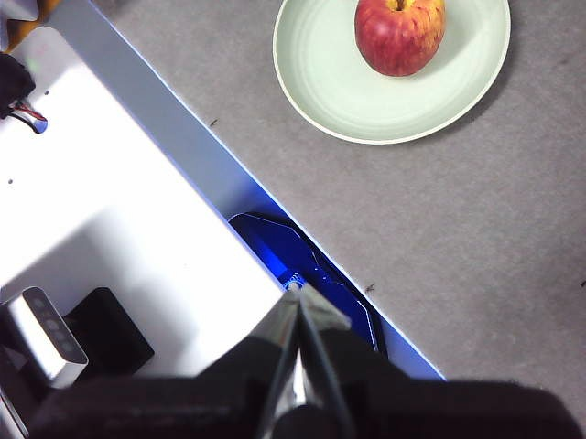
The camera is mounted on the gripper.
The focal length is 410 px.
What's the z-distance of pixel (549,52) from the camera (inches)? 13.9
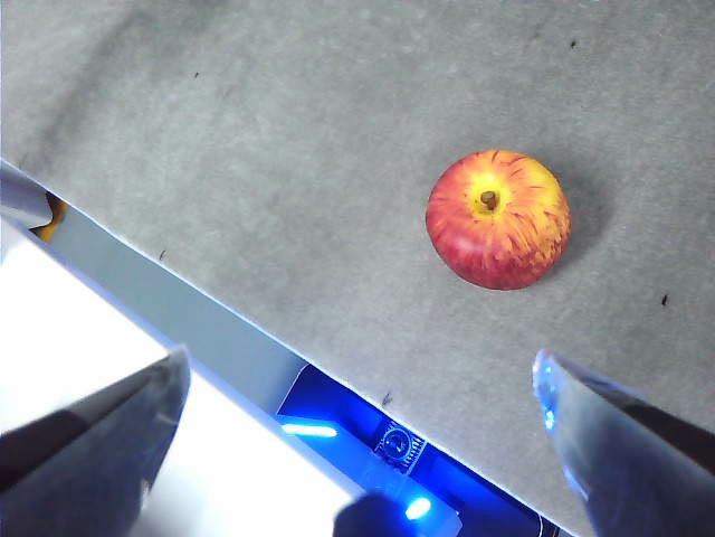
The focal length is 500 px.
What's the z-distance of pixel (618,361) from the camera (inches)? 10.5
